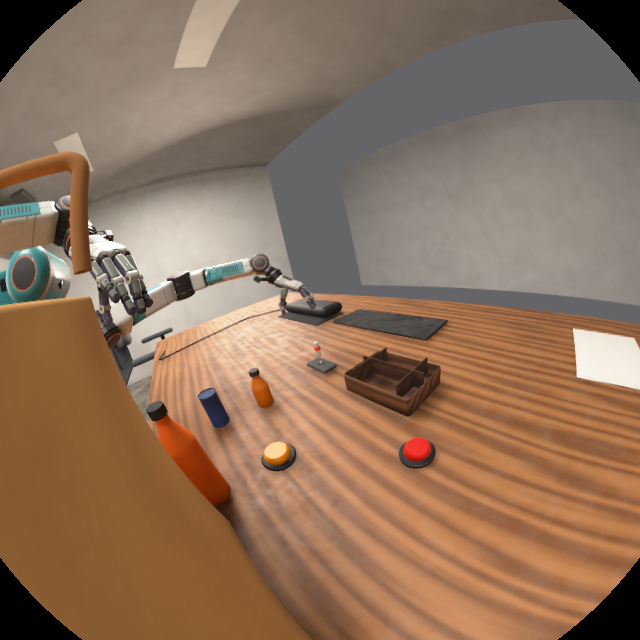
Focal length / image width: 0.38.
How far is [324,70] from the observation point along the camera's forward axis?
4.716 ft

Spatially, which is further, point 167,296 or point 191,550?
point 167,296

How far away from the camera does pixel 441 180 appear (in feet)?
10.97

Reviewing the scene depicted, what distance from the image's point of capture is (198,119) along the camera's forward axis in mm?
1751

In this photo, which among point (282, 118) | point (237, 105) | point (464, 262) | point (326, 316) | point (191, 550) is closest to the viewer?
point (191, 550)

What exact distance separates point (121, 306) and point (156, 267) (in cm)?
326.1

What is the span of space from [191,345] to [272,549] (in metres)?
1.44

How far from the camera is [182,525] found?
0.14 m

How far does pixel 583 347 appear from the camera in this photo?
0.43m

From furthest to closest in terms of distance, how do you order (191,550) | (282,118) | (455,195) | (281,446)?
(455,195) > (282,118) > (281,446) > (191,550)

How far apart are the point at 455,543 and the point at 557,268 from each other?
4142 millimetres

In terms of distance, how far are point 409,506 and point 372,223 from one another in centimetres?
537.3

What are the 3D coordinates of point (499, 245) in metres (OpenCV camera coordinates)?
(2.914, -1.209, 3.010)

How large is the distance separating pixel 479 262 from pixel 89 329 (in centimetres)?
451.5

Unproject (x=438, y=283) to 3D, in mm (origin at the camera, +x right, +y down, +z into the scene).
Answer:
(2301, -709, 4244)

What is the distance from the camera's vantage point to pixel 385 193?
4.37 metres

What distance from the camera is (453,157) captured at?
296.3 cm

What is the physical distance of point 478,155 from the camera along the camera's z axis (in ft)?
8.57

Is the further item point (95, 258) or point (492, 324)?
point (492, 324)

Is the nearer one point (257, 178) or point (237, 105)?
point (237, 105)

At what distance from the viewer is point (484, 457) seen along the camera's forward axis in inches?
12.67

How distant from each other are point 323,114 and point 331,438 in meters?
3.55

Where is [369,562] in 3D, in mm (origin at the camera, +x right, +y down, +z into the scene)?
(71, 346, 212)
